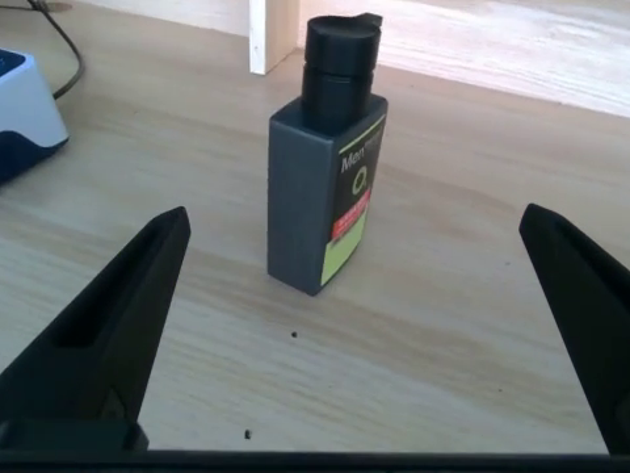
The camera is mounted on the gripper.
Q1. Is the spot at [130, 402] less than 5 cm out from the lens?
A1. No.

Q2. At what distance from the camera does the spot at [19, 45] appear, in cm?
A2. 46.7 cm.

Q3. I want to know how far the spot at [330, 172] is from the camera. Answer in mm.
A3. 185 mm.

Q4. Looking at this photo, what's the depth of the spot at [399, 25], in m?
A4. 0.459 m.

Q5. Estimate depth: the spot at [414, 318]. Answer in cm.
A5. 23.6 cm.

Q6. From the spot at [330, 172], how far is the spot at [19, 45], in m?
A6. 0.465 m.

